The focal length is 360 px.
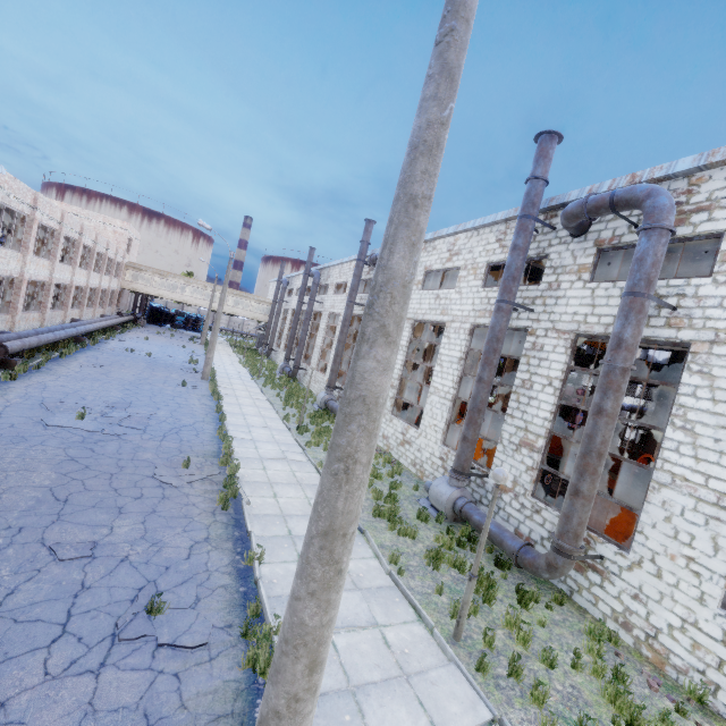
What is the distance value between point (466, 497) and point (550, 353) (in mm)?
5452

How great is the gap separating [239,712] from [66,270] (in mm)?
32799

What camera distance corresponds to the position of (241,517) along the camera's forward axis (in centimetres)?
941

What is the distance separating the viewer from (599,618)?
7969 millimetres

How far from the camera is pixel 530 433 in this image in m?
11.4

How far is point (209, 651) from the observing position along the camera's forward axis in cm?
559

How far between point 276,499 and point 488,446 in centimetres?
994

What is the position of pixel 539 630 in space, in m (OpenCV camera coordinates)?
(3.84, 5.82, 7.91)

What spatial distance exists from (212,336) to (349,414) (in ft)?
79.5

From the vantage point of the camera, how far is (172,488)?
32.9 ft

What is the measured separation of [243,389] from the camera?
2503cm

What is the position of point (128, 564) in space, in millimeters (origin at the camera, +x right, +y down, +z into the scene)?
(-4474, 3846, 6934)

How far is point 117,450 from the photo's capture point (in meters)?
11.5

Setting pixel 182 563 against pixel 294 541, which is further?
pixel 294 541

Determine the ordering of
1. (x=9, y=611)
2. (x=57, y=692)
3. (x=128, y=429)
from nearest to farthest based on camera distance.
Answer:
(x=57, y=692)
(x=9, y=611)
(x=128, y=429)

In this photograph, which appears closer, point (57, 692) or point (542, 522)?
point (57, 692)

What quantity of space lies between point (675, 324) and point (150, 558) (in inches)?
496

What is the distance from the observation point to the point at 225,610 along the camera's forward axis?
641 centimetres

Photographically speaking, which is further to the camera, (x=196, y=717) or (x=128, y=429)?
(x=128, y=429)

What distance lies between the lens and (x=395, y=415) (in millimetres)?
18844

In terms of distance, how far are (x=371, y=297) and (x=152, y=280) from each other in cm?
5433

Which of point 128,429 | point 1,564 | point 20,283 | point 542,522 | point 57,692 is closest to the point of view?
point 57,692

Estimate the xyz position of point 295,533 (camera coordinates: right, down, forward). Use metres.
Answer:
(-1.73, 4.37, 9.30)
